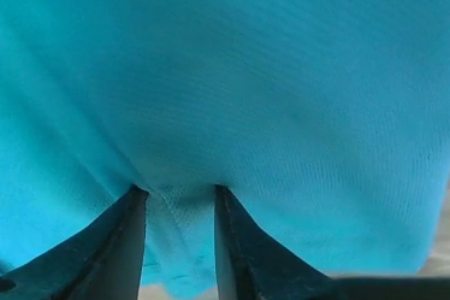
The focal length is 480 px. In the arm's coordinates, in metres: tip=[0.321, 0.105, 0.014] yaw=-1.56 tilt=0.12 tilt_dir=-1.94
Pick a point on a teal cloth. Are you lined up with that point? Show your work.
Teal cloth: pixel (39, 31)
Going straight down, the gripper lands at: (177, 195)
Offset right in the image ≈ -0.026 m
Offset up in the image ≈ 0.064 m
Image right, in the arm's axes = (cos(yaw), sin(yaw)) = (cos(-1.56), sin(-1.56)) = (0.011, -1.000)
Image up, in the arm's axes = (-sin(yaw), cos(yaw)) = (1.000, 0.011)
Move = offset right * image right + offset up * image up = -0.026 * (0.011, -1.000) + 0.064 * (1.000, 0.011) = (0.064, 0.027) m
New position = tip + move = (0.321, 0.105) + (0.064, 0.027) = (0.385, 0.132) m
Distance to move = sqrt(0.064^2 + 0.027^2) = 0.069 m
Lined up (within 0.02 m)? 0.069 >= 0.02, so no
